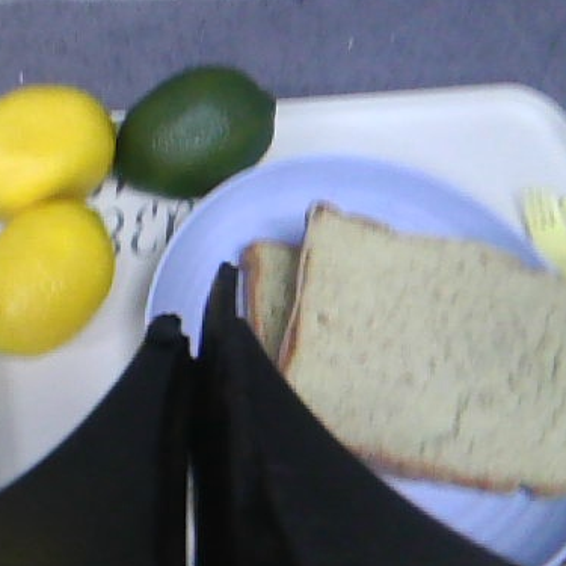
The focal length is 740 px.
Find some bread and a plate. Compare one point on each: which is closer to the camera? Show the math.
Bread: pixel (453, 362), depth ≈ 32.1 cm
Plate: pixel (261, 204), depth ≈ 40.8 cm
Depths: 32.1 < 40.8
Closer: bread
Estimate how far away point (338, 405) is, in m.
0.309
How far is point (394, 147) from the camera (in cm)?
45.3
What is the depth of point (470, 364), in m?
0.321
